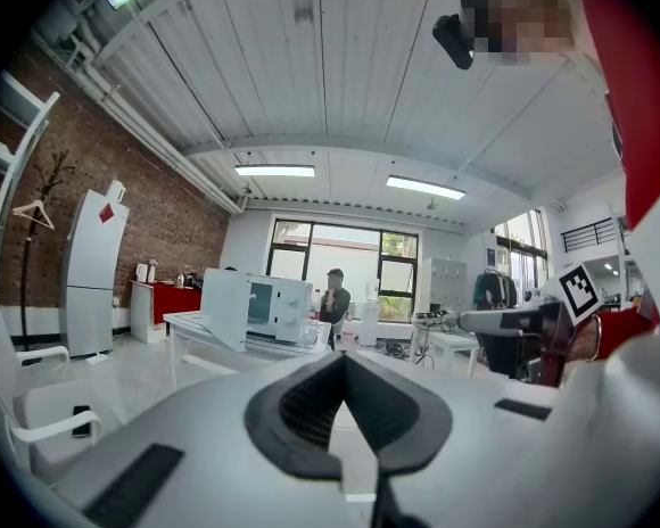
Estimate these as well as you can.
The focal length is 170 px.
further back: the microwave @ (275, 308) or the point at (242, 159): the point at (242, 159)
the point at (256, 277)/the point at (347, 331) farther from lens: the point at (347, 331)
distance from the point at (256, 277) to the point at (368, 320): 2.7 m
the point at (330, 230) camera depth: 4.0 m
depth at the point at (320, 273): 3.8 m
the microwave @ (275, 308) distance from the point at (242, 159): 2.8 m
depth of the point at (368, 320): 3.0 m
camera depth of the point at (285, 170): 2.1 m
